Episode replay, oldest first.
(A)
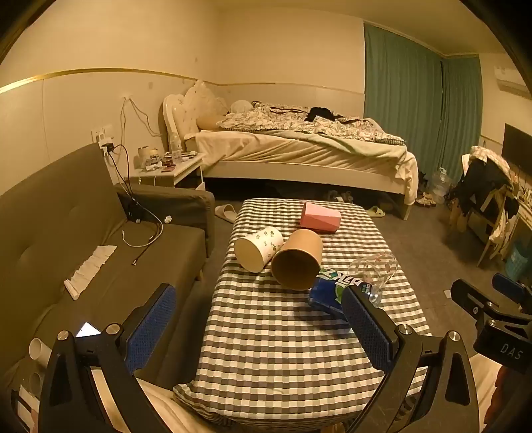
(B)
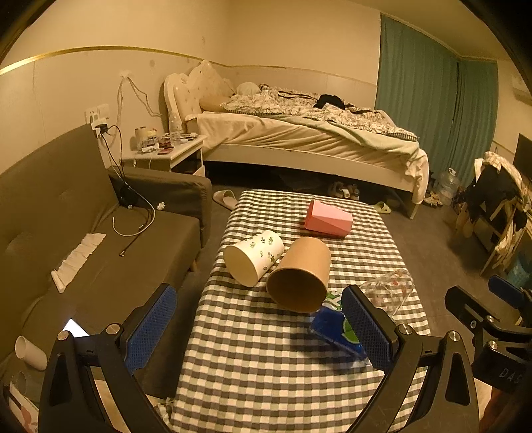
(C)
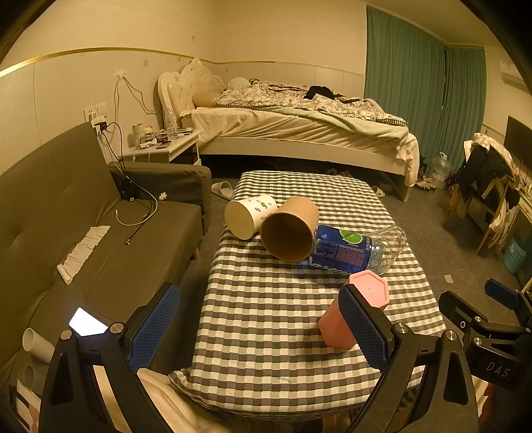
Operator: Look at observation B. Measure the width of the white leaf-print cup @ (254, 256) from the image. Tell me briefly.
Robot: 5.9cm
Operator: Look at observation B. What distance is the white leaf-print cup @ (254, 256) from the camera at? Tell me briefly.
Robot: Roughly 28.8cm.
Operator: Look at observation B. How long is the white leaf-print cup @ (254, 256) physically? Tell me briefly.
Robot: Somewhere around 9.9cm.
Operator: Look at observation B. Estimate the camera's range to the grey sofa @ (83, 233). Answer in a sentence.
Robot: I'd estimate 63.9cm.
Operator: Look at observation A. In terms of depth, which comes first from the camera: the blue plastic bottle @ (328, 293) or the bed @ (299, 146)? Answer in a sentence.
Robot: The blue plastic bottle is nearer.
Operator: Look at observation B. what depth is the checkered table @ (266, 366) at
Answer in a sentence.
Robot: I'd estimate 21.8cm.
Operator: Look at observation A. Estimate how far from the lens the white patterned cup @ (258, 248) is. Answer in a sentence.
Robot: The depth is 35.3cm.
